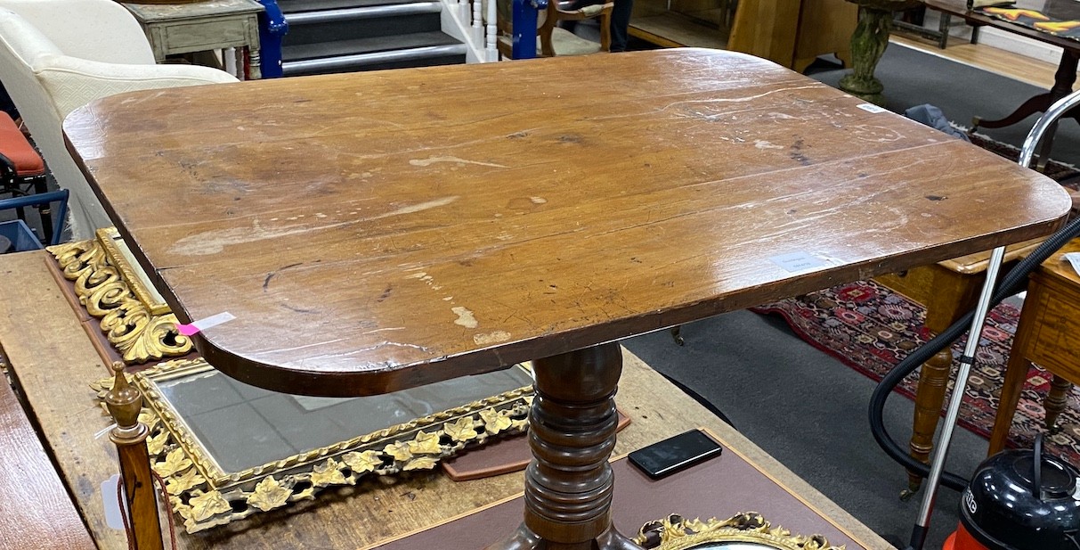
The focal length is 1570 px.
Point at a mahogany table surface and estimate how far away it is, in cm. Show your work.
Pixel: (525, 208)
Endpoints: (117, 223), (1054, 184)
Span in the image = sqrt((1054 - 117)^2 + (223 - 184)^2) = 938 px
Real span ≈ 108.6 cm
Depth = focal length * real span / span in the image = 1570 * 108.6 / 938 = 181.8 cm
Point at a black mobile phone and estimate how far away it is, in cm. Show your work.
Pixel: (675, 454)
Endpoints: (629, 463), (718, 443)
Span in the image = sqrt((718 - 629)^2 + (463 - 443)^2) = 91 px
Real span ≈ 13.7 cm
Depth = focal length * real span / span in the image = 1570 * 13.7 / 91 = 236.4 cm
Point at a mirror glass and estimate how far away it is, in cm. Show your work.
Pixel: (302, 417)
Endpoints: (188, 423), (531, 381)
Span in the image = sqrt((531 - 188)^2 + (423 - 381)^2) = 346 px
Real span ≈ 52.9 cm
Depth = focal length * real span / span in the image = 1570 * 52.9 / 346 = 240.0 cm
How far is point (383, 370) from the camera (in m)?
1.521
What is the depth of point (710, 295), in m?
1.644
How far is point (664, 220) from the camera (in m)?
1.779
